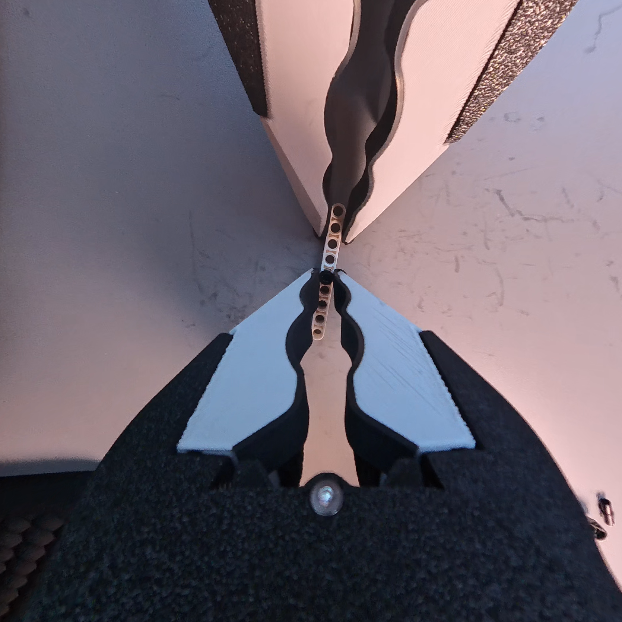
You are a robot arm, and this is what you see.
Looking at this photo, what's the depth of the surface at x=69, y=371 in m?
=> 0.196 m
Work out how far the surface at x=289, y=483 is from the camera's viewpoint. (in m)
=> 0.197 m
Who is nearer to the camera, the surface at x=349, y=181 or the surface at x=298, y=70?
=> The surface at x=298, y=70
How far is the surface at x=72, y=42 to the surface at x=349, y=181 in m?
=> 0.146 m
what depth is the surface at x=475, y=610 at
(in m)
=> 0.040 m
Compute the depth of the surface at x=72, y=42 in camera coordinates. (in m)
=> 0.148 m
